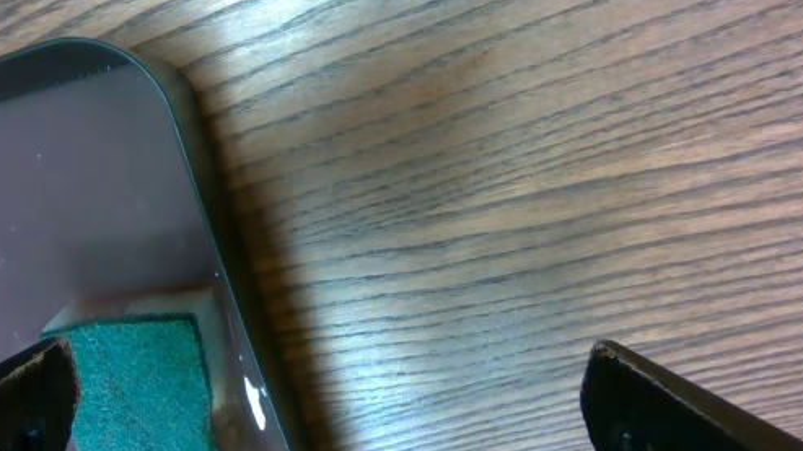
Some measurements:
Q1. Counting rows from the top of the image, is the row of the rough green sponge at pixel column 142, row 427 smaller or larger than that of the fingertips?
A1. larger

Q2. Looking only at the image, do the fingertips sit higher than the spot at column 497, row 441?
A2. yes

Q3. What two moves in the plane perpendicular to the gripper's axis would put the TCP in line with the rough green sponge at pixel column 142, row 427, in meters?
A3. 0.063 left; 0.081 down

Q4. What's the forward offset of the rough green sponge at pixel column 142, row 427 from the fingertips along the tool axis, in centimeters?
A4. 5.4

